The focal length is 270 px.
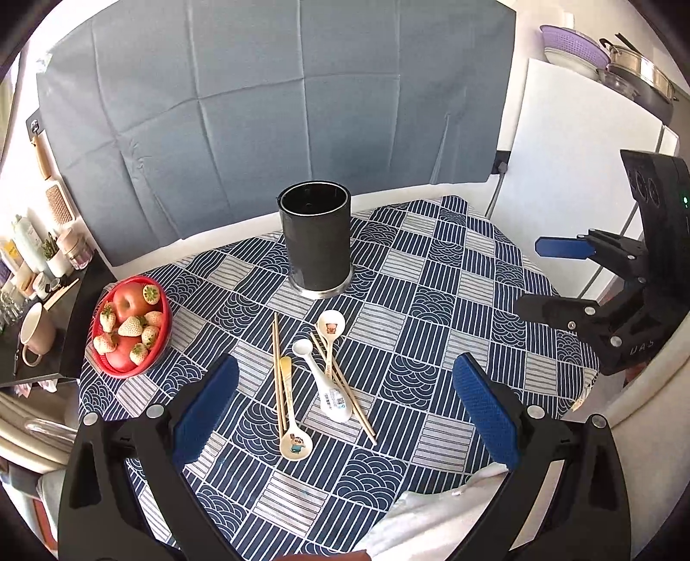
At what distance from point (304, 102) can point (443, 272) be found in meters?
0.436

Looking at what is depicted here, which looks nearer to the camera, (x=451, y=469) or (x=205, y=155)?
(x=451, y=469)

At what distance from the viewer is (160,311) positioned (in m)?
0.348

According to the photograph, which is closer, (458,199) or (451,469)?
(451,469)

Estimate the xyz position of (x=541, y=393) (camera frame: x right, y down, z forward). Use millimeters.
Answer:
(318, 181, 310)

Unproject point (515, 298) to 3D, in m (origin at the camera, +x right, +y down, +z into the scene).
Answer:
(0.336, 0.034, 0.442)

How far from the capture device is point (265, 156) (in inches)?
19.52

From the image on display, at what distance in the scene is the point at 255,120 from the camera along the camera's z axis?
43.0 cm

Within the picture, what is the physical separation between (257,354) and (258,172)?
37.6 centimetres

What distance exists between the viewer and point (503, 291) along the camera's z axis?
454 mm

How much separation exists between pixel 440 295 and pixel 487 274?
0.430ft

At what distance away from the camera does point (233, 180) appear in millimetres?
508

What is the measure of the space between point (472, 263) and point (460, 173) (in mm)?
360

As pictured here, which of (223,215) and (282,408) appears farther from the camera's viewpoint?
(223,215)

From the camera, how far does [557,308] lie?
0.366 ft

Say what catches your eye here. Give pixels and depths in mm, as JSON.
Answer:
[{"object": "yellow-handled spoon", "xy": [291, 414], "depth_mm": 307}, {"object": "picture-bowl spoon", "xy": [331, 327], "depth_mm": 406}, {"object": "table", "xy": [453, 268], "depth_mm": 497}, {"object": "red fruit bowl", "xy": [129, 330], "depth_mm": 288}, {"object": "black holder", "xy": [316, 239], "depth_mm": 365}, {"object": "white spoon", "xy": [321, 380], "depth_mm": 342}]

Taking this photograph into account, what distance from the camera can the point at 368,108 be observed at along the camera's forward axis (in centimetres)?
48.7

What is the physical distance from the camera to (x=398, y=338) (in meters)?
0.394
